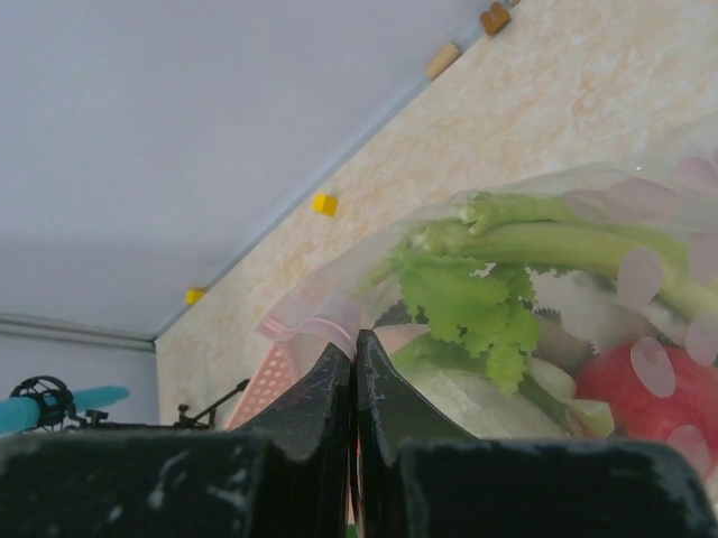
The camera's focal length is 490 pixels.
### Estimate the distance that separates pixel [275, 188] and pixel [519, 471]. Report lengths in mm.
778

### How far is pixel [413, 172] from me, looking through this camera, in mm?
626

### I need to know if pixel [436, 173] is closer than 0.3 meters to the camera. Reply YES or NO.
NO.

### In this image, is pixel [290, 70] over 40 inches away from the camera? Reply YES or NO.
NO.

